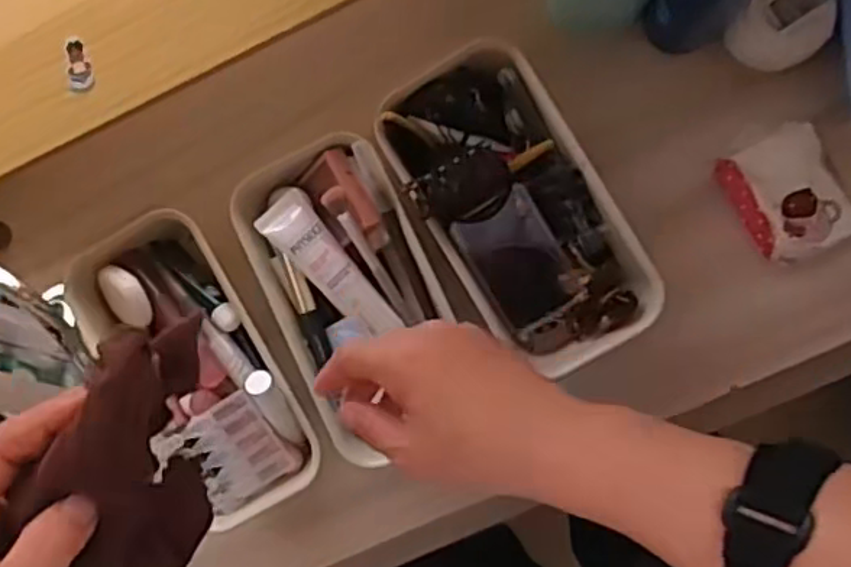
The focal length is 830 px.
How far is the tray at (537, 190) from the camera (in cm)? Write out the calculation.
Endpoints: (431, 67), (607, 352)
Physical size ≈ 20.4 cm
Apparent size = √((607 − 431)² + (352 − 67)²) = 335 px
Depth = focal length × physical size ÷ apparent size = 830 × 20.4 ÷ 335 = 50.5 cm
